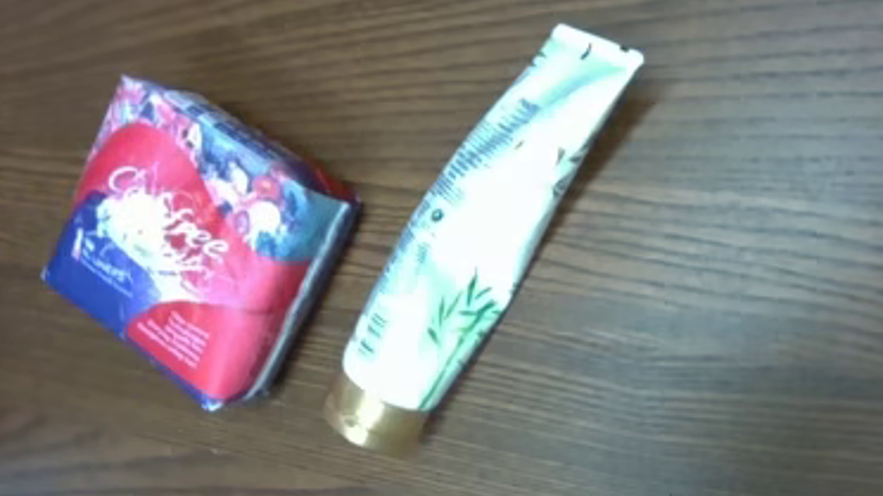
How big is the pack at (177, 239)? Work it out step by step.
Actual size ≈ 13.3 cm
Edges: (77, 186), (310, 310)
Size in the image = √((310 − 77)² + (310 − 186)²) = 264 px
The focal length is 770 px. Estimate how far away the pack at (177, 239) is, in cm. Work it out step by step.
Distance = focal length × actual size / size in the image = 770 × 13.3 / 264 = 38.8 cm
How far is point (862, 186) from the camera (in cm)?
32.4
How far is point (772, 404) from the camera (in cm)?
33.5
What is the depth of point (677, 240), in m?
0.349
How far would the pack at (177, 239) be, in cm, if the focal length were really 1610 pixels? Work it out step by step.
Distance = focal length × actual size / size in the image = 1610 × 13.3 / 264 = 81.1 cm
